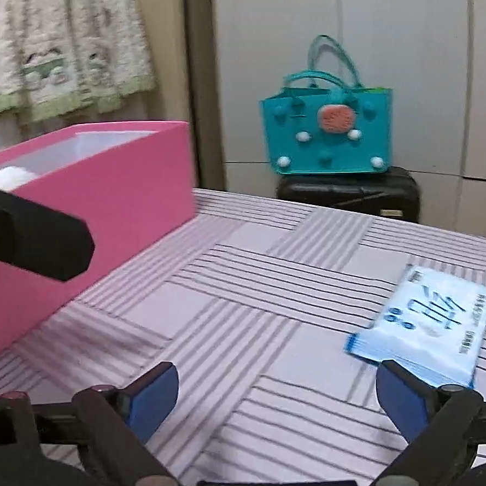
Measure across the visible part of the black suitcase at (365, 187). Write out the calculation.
Physical span ≈ 31.6 cm
Endpoints: (291, 175), (419, 196)
Span in the image = √((419 − 291)² + (196 − 175)²) = 130 px
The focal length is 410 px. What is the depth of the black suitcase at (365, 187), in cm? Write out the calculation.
Depth = focal length × physical span / span in the image = 410 × 31.6 / 130 = 99.7 cm
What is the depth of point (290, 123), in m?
0.913
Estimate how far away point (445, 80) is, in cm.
92.0
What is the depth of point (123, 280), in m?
0.343
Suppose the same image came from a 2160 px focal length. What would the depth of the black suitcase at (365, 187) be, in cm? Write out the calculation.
Depth = focal length × physical span / span in the image = 2160 × 31.6 / 130 = 525.0 cm
